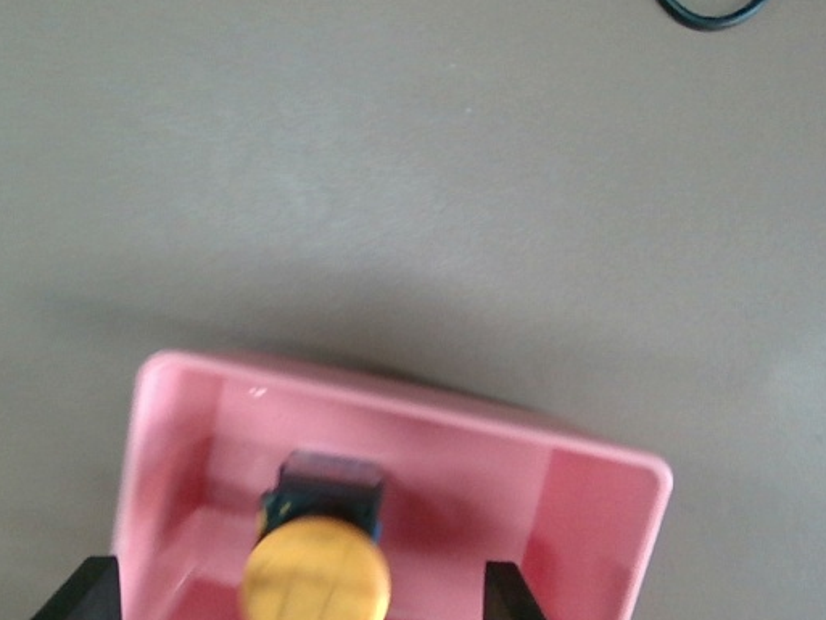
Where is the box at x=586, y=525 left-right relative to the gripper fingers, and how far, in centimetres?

8.8 cm right.

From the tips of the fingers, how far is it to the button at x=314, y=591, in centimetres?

0.6 cm.

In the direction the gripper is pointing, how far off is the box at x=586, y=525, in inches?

1.4 in.

